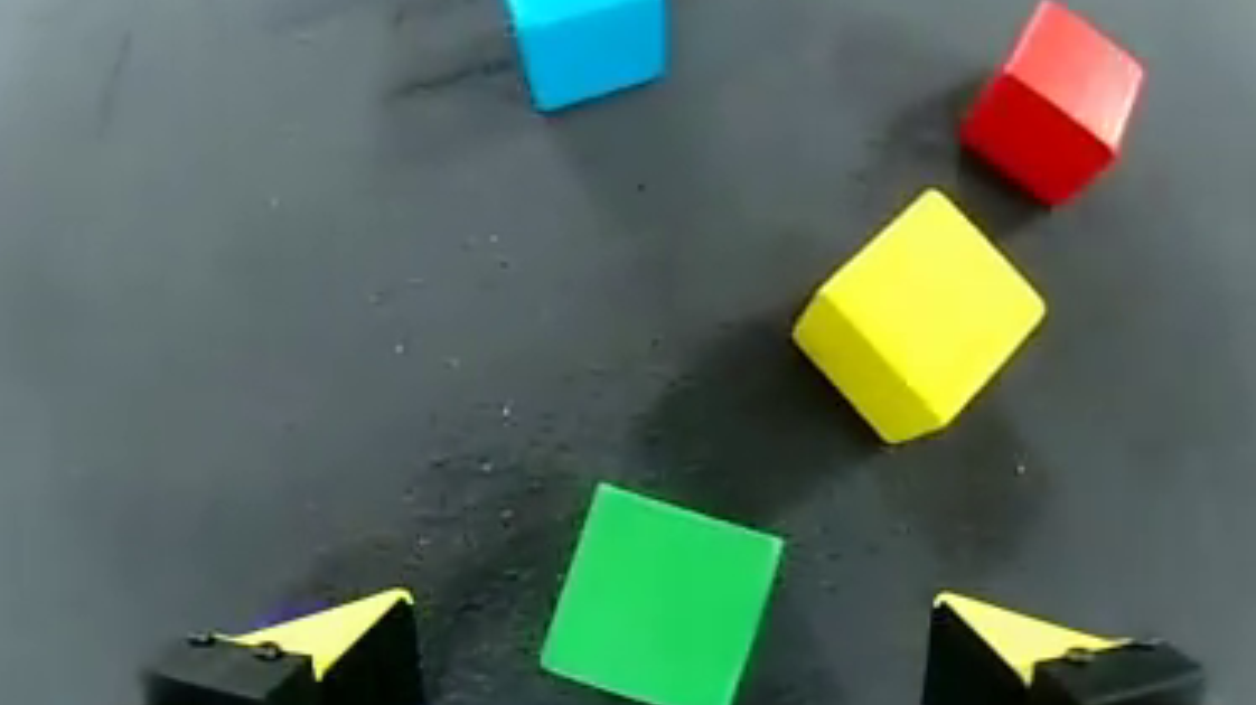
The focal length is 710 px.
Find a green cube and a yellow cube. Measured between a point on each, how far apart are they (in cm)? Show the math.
Green cube: at (663, 585), depth ~ 10.4 cm
Yellow cube: at (911, 330), depth ~ 11.3 cm
Offset across the image ~ 5.7 cm
Depth offset = 11.3 - 10.4 = 0.9 cm
Total distance = sqrt(offset across the image**2 + depth offset**2) = sqrt(5.7**2 + 0.9**2) = 5.8 cm
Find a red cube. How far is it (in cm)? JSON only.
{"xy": [1052, 115], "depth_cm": 12.8}
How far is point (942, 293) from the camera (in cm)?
11.5
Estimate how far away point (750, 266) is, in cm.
14.8
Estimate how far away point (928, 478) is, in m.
0.137
